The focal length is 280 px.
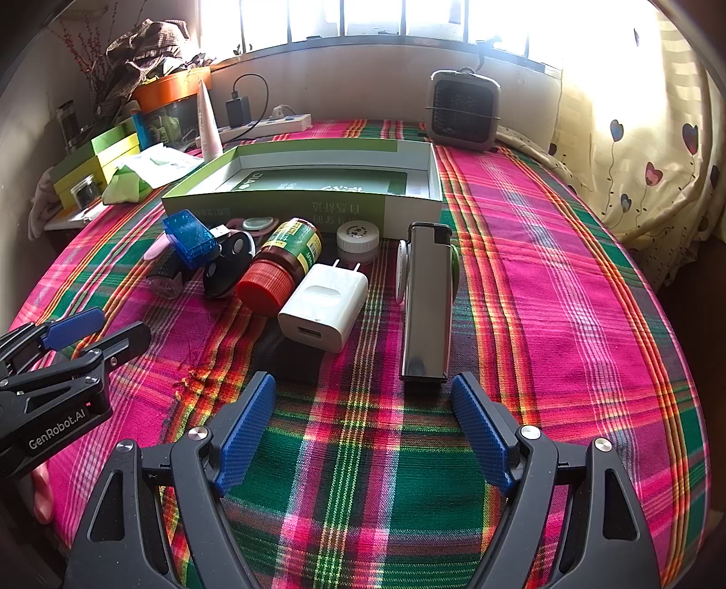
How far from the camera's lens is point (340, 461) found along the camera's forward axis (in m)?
0.099

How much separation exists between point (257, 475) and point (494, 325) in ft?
0.456

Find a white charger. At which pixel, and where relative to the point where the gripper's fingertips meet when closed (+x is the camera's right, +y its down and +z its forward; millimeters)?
[325,306], offset (-18, -35, -1)

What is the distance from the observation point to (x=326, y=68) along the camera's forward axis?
479 mm

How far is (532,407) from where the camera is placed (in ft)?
0.359

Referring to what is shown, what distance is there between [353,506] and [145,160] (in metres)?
0.509

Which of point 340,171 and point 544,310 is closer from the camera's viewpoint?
point 544,310

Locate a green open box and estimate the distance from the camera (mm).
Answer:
(300, 206), 187 mm

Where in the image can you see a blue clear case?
(191, 238)

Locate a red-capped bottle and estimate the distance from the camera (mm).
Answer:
(279,265), 138 mm

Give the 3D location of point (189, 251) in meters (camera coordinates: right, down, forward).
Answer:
(-0.104, -0.032, 0.145)

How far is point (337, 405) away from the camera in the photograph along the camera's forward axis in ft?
0.380

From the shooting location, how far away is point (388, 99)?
1.672 ft

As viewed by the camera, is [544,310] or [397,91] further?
[397,91]

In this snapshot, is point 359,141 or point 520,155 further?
point 520,155

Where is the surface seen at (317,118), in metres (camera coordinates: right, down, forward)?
(-0.108, -0.458, 0.571)

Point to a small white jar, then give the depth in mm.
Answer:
(359, 240), 166 mm

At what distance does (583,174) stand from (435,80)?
360 mm

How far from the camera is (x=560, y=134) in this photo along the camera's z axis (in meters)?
0.405

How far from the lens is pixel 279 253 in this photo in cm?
14.1

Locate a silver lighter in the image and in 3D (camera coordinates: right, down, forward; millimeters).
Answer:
[427, 304], at (30, 0, 124)

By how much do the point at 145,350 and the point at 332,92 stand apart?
662mm

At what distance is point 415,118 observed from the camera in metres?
0.526
